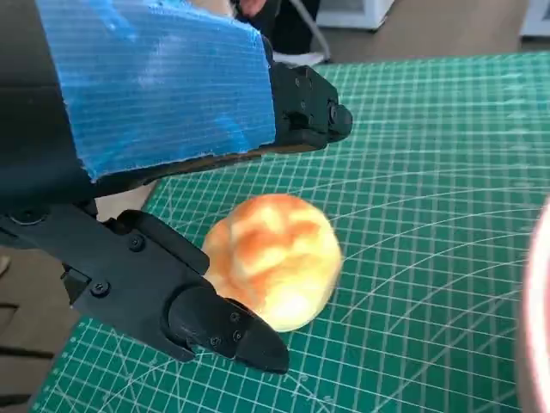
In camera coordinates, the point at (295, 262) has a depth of 0.16 m.
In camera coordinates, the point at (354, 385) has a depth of 0.16 m.
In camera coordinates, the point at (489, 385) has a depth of 0.15 m.
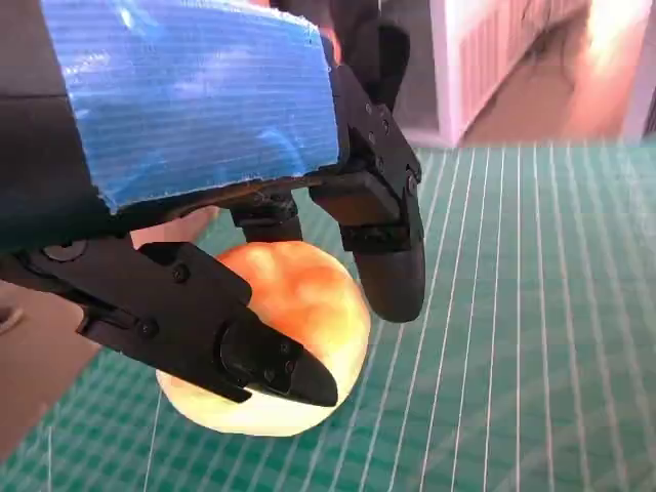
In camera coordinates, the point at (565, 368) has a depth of 0.15 m.
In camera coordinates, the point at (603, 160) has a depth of 0.24 m.
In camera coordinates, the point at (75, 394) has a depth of 0.19 m.
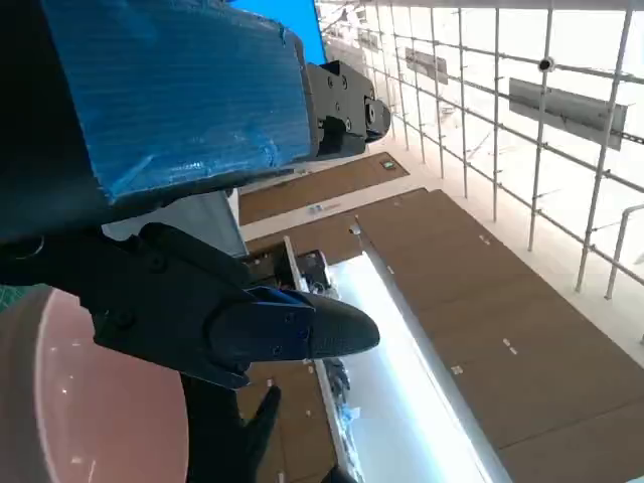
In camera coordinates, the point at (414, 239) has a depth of 3.56 m.
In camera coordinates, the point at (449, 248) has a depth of 3.38 m.
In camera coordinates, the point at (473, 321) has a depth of 2.71 m.
